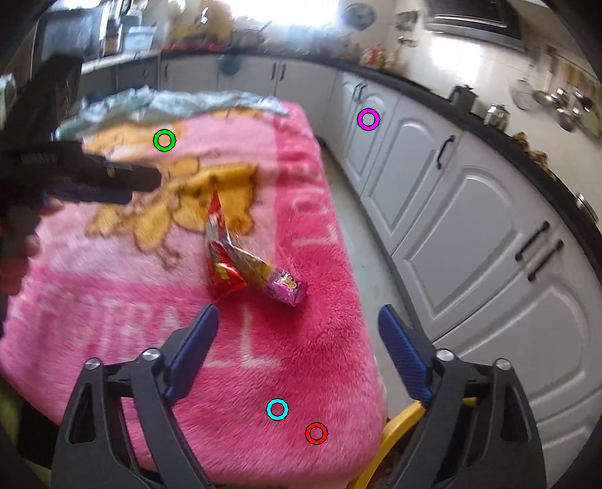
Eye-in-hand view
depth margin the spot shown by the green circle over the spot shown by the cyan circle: 0.215 meters
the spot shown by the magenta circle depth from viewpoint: 1.047 meters
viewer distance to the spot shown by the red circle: 0.116 meters
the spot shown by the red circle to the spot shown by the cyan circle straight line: 0.032 meters
